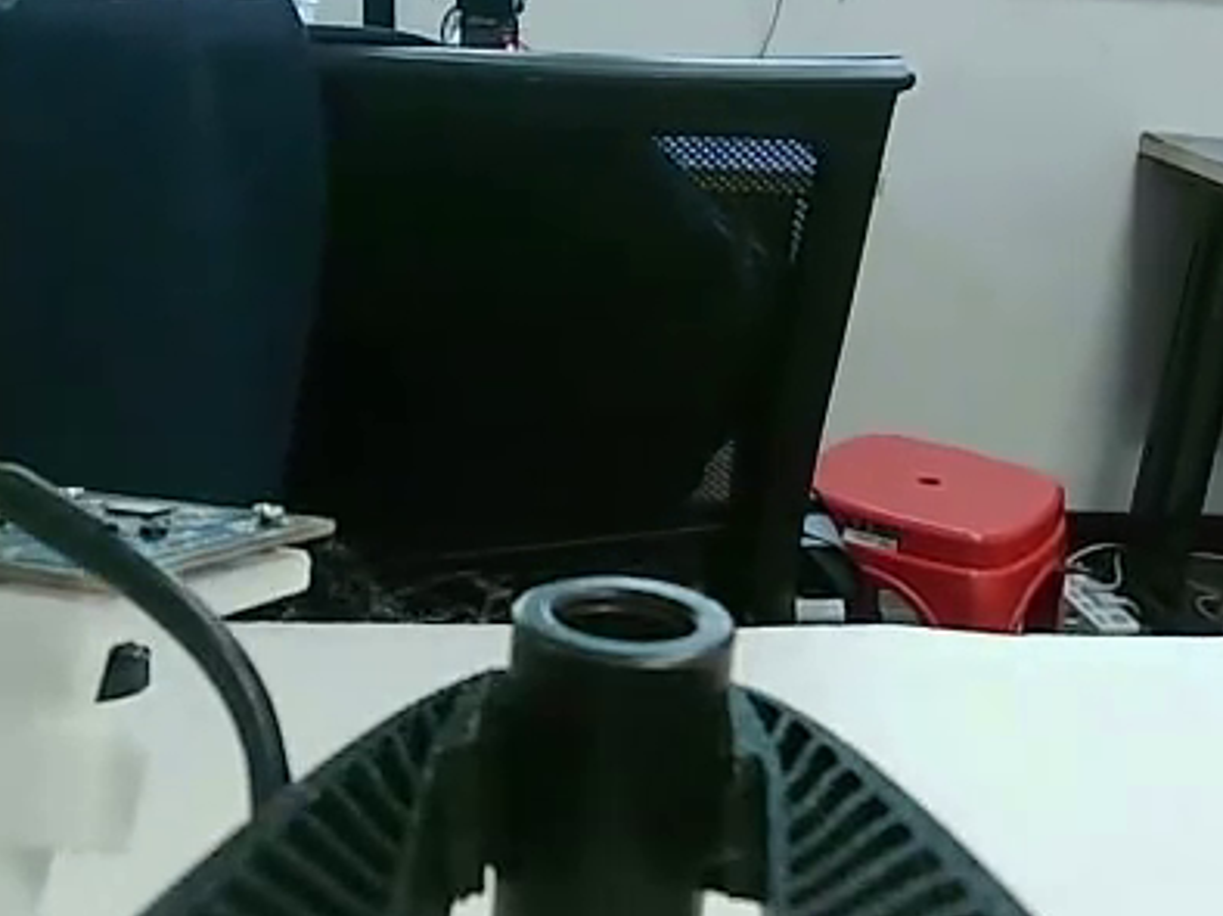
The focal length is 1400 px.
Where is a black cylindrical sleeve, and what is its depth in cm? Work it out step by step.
Position in the image: (616, 815)
Endpoints: (490, 806), (723, 815)
Size in pixels = √((723 − 490)² + (815 − 806)²) = 233 px
Physical size ≈ 2.2 cm
Distance = focal length × physical size ÷ size in pixels = 1400 × 2.2 ÷ 233 = 13.2 cm
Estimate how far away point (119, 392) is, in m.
0.64
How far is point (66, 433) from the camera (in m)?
0.65
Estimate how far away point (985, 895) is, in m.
0.10
